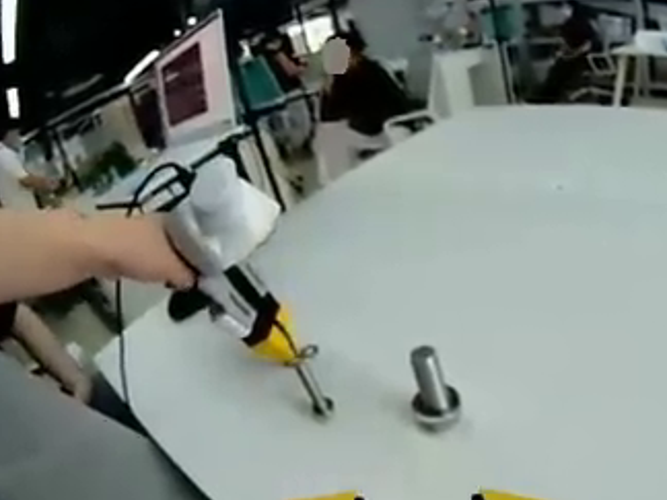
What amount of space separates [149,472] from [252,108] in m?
1.975

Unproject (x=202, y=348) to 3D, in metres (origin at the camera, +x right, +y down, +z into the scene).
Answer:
(-0.164, 0.117, 0.510)

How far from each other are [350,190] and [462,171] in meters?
0.218

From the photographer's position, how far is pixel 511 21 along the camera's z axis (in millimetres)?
3627

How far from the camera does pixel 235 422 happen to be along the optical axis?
0.373 m

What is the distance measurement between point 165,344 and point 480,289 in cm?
40.9

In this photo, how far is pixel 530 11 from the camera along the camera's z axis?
4605mm

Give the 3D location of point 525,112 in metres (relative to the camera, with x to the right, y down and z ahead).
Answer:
(0.511, -0.394, 1.072)

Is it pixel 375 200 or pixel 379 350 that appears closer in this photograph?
pixel 379 350

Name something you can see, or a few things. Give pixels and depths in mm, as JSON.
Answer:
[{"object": "post", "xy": [429, 387], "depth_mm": 284}]

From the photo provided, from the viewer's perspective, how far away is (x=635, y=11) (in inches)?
145.21

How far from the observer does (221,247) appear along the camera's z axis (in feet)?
1.103

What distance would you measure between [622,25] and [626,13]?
0.183 m

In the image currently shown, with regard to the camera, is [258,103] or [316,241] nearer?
[316,241]

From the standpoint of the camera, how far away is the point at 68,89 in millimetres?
4589

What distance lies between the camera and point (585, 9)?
13.520ft

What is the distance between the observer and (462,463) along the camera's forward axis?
26.0cm

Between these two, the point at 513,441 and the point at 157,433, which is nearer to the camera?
the point at 513,441
